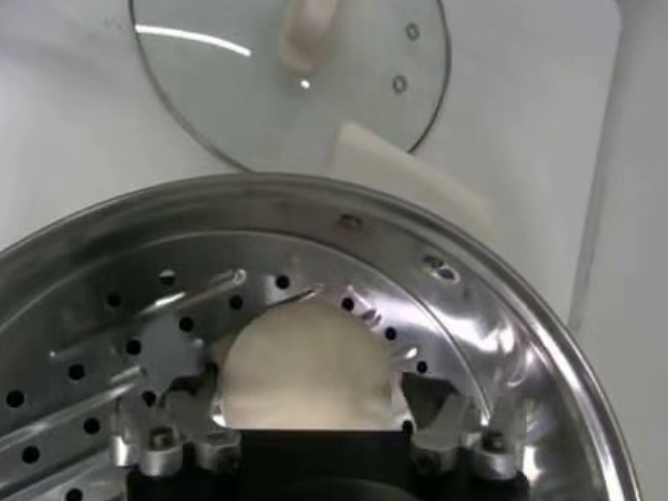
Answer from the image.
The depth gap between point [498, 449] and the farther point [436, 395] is 1.8 in.
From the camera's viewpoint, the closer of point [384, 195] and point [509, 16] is point [384, 195].
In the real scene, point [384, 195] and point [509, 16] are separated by 16.7 in, point to point.
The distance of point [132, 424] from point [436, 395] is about 4.4 in.
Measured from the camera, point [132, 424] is 5.8 in away.
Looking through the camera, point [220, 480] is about 5.4 in away.
